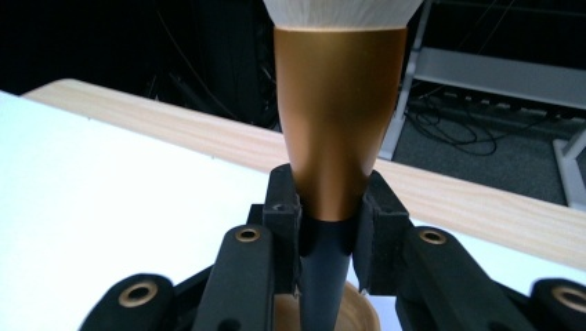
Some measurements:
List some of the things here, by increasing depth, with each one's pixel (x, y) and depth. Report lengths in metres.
grey metal frame: [543, 83]; 1.278 m
black cable: [427, 122]; 1.624 m

